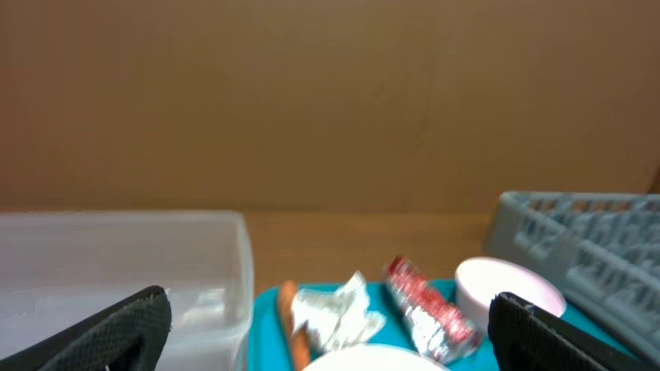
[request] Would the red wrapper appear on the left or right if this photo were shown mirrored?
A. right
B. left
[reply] B.
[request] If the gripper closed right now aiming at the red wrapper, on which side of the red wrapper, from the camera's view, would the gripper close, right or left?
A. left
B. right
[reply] A.
